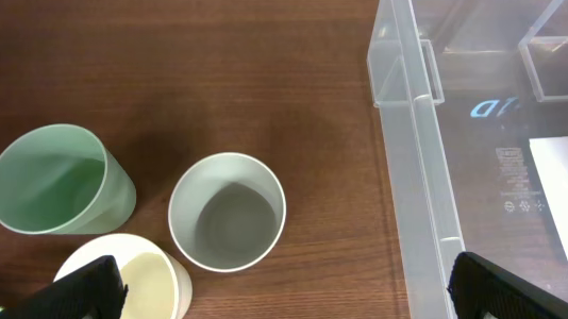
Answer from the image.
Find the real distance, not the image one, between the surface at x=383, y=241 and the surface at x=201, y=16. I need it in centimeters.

30.7 centimeters

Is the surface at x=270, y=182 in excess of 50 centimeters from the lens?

nope

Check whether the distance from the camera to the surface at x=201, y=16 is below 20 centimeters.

nope

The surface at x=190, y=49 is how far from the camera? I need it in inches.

14.6 inches

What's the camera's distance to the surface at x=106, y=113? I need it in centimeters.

34.6 centimeters

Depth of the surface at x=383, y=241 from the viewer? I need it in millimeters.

303 millimeters

